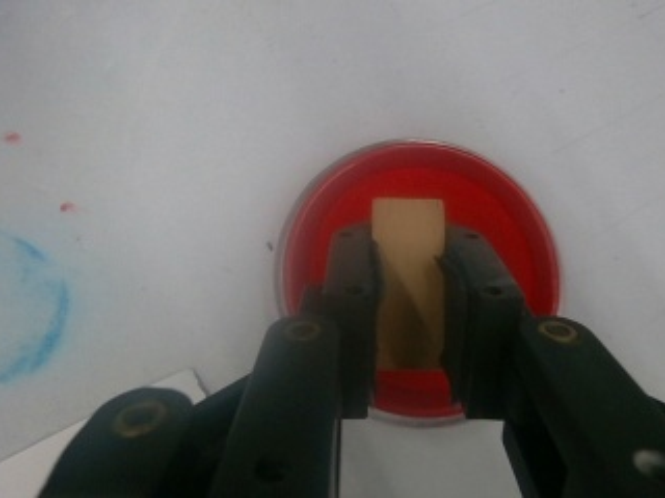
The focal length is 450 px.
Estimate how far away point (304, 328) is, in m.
0.072
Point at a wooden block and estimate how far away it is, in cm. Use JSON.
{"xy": [406, 218], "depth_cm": 9.2}
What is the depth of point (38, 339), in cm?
12.5
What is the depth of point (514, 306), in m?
0.072
